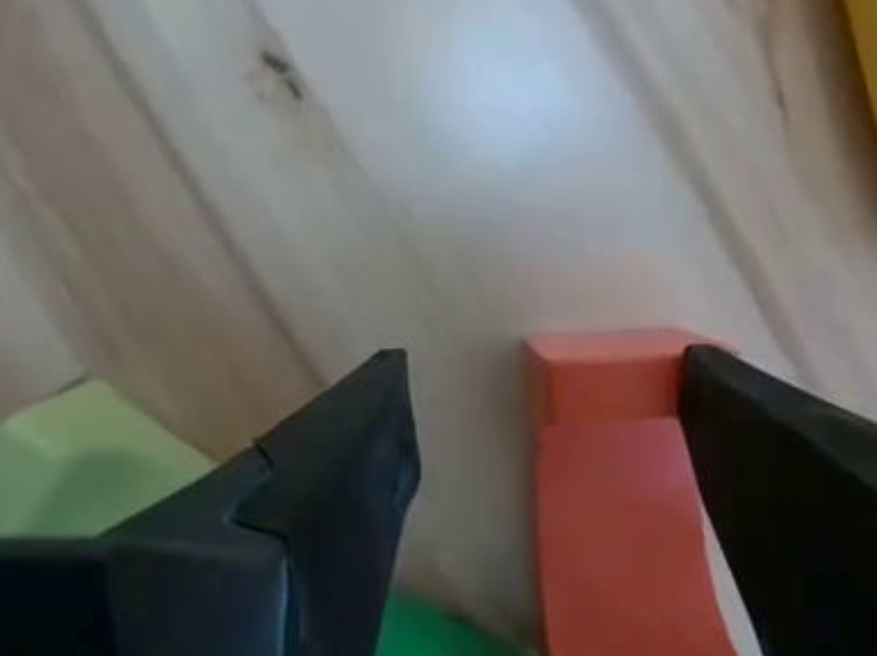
[request] If we keep only the pixel columns to the right of the light green block at (69,465)'s center, is the orange-red block at (625,490)'s center kept?
[reply] yes
[request] For someone opposite the camera, to bring the orange-red block at (625,490) closer to the light green block at (69,465), should I say move it to your right or left?
[reply] right
